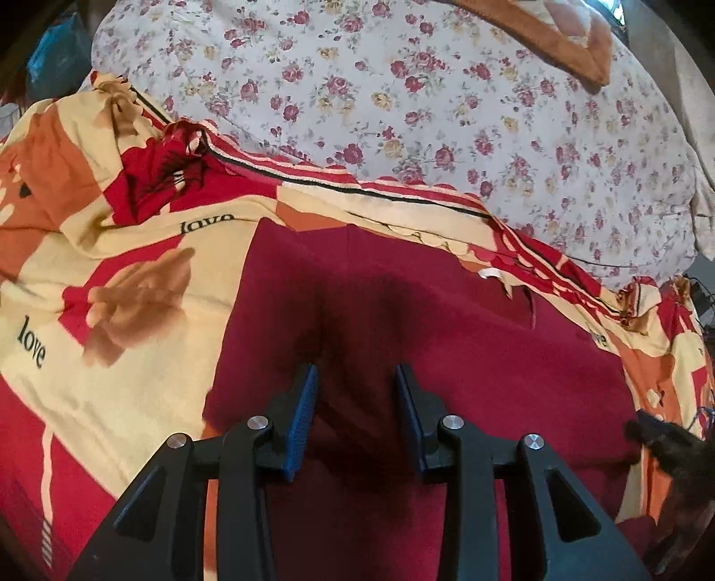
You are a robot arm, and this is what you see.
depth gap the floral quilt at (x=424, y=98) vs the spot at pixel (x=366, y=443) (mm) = 137
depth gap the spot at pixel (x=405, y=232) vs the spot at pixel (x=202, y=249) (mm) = 107
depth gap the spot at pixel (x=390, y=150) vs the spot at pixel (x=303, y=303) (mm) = 147
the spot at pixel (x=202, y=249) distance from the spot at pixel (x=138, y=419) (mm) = 136
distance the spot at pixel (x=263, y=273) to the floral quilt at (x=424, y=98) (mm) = 283
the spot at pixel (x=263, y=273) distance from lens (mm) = 150
